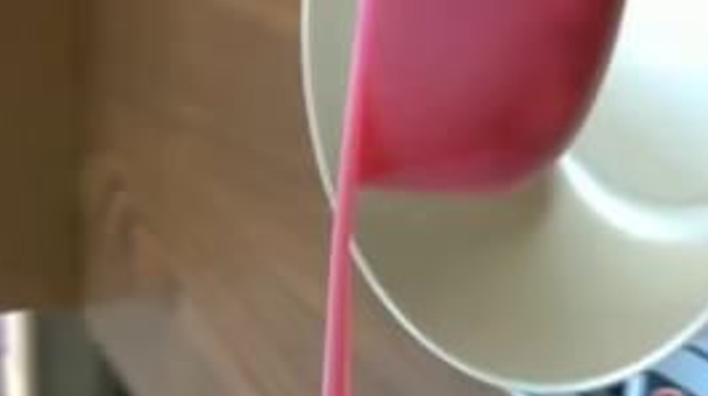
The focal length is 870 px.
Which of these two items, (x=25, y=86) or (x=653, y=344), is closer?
(x=653, y=344)

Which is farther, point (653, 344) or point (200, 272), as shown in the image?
point (200, 272)

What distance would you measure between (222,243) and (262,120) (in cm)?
11.8

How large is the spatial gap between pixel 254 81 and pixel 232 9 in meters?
0.056

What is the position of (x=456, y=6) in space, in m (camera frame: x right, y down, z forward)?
(0.012, -0.023, 0.105)

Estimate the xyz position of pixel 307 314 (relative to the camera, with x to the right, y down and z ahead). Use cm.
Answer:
(-2.8, 6.9, 50.8)

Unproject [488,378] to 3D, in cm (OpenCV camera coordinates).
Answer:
(3.1, 4.2, 20.2)

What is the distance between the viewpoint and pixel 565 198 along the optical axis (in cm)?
26.3

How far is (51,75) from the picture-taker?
0.917 m

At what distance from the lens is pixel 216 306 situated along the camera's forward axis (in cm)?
64.1

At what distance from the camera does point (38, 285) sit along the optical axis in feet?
3.287

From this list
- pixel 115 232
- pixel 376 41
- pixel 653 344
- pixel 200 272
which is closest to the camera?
pixel 376 41

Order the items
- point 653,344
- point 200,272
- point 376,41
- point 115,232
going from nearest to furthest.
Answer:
point 376,41, point 653,344, point 200,272, point 115,232

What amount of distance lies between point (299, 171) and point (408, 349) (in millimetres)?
135

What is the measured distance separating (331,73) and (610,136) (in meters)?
0.085

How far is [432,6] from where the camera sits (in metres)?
0.104

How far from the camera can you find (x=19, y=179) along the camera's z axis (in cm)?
94.0

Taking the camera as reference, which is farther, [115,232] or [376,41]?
[115,232]

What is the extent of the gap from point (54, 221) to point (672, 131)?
2.832 ft

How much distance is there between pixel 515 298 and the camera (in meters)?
0.236

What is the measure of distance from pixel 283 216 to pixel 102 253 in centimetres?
46.5

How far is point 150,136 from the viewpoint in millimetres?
741

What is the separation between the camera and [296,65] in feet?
1.624
